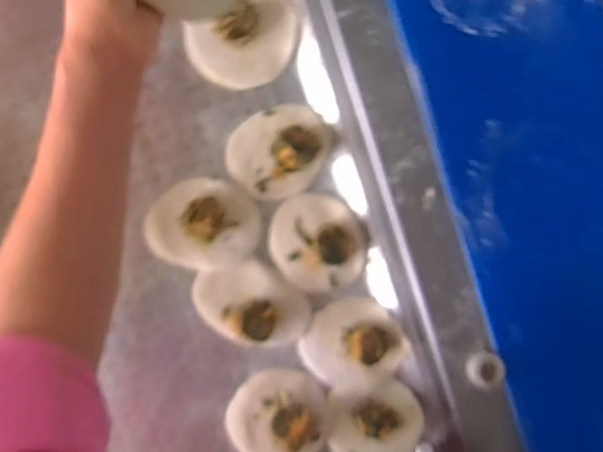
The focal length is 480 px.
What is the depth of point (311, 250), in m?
0.45
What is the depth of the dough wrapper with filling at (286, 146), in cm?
44.4
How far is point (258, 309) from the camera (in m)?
0.43
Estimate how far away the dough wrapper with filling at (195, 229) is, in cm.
44.1
